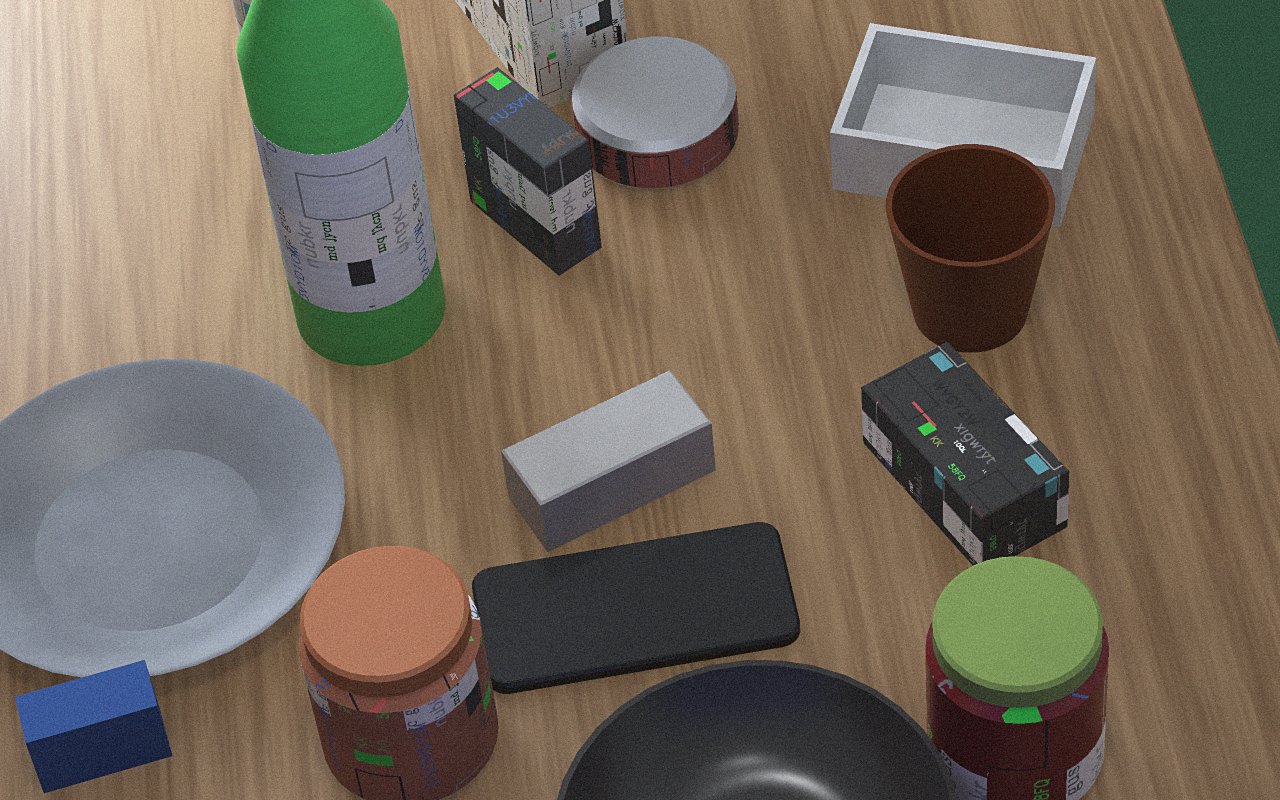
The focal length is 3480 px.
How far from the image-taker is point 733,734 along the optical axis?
155.4 cm

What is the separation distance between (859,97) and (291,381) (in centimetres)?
32.6

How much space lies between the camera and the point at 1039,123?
180.1cm

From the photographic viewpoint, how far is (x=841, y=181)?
1779mm

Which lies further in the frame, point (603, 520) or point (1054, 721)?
point (603, 520)

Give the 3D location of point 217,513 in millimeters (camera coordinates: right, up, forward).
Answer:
(-203, -54, 1671)

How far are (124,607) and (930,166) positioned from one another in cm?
44.2

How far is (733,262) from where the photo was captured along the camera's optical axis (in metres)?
1.758

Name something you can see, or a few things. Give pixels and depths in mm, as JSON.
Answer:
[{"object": "phone", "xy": [635, 607], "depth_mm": 1610}]

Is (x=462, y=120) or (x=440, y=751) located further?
(x=462, y=120)

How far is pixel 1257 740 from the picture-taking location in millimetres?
1547

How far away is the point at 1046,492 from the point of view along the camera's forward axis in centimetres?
160.1

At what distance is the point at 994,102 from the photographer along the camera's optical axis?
1.813 metres

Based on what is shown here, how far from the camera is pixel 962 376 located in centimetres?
164.1

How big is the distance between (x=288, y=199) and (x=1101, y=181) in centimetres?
42.1

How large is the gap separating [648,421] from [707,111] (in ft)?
0.689

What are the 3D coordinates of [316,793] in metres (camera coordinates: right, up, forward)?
(-0.146, -0.177, 1.566)

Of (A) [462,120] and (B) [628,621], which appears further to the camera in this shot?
(A) [462,120]
